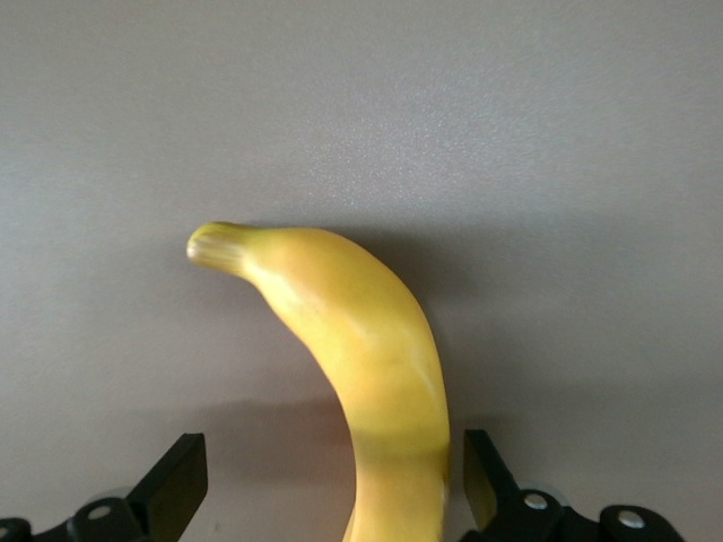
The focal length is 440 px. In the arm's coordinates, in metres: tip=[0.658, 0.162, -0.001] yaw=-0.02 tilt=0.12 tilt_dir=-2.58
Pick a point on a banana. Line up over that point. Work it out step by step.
Banana: at (373, 351)
Spot straight below the gripper: (341, 428)
Gap right in the picture: about 0.016 m
Gap up in the picture: about 0.042 m
Picture right, in the arm's axes = (cos(yaw), sin(yaw)) = (cos(-0.02), sin(-0.02)) = (1.000, -0.020)
Picture up, in the arm's axes = (-sin(yaw), cos(yaw)) = (0.020, 1.000)
Move = gap right * picture right + gap up * picture up = 0.016 * (1.000, -0.020) + 0.042 * (0.020, 1.000) = (0.017, 0.042) m
Target = tip + move = (0.658, 0.162) + (0.017, 0.042) = (0.675, 0.204) m
Length of the move = sqrt(0.017^2 + 0.042^2) = 0.045 m
Already lined up (within 0.02 m)? 0.045 >= 0.02, so no
